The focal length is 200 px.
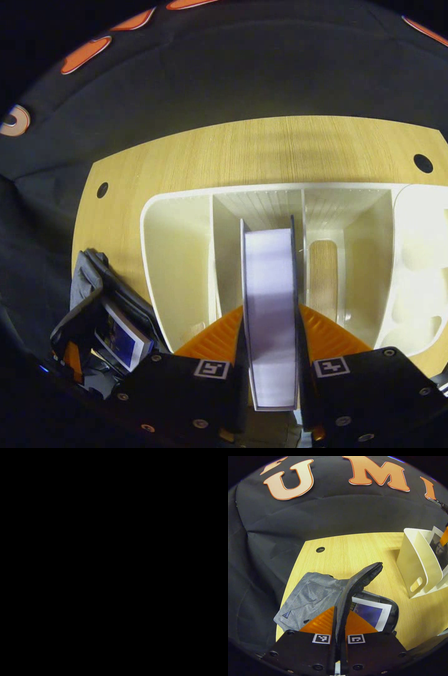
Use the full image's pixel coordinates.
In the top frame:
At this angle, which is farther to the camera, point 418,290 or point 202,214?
point 202,214

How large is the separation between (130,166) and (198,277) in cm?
43.2

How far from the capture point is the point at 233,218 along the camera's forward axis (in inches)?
8.85

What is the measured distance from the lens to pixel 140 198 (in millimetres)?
477

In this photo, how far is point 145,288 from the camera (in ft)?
1.35

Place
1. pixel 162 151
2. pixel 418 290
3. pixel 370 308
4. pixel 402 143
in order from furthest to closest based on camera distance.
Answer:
1. pixel 162 151
2. pixel 402 143
3. pixel 370 308
4. pixel 418 290

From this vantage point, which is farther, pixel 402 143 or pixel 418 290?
pixel 402 143

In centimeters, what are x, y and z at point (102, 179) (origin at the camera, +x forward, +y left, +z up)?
(57.8, 42.5, 16.9)

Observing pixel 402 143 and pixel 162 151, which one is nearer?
pixel 402 143

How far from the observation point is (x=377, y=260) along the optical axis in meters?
0.16

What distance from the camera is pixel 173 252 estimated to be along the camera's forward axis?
0.854ft

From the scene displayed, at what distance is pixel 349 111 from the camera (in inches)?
12.42

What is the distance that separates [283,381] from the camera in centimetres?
9.6

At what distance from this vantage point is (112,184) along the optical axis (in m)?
0.54

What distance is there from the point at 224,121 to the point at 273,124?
0.396ft

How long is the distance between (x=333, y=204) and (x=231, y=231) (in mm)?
114

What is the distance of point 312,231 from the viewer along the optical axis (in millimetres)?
302

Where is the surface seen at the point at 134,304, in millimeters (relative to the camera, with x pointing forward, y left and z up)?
(387, 211, -198)

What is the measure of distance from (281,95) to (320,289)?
16.68 inches

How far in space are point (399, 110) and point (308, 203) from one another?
0.40m

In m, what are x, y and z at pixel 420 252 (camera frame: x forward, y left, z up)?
(0.118, -0.182, -0.031)

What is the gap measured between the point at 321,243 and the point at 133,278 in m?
0.42

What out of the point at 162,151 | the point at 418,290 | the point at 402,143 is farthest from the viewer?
the point at 162,151
